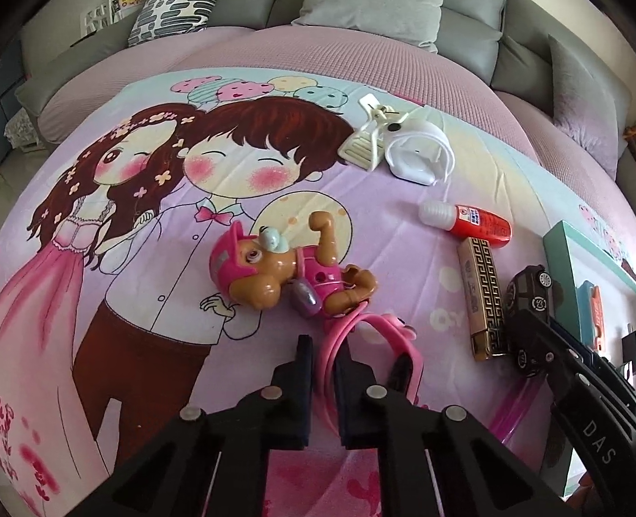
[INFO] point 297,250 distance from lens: 12.1 cm
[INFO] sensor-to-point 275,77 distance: 26.3 cm
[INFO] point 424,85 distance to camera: 33.3 cm
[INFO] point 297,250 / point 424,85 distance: 40.1 cm
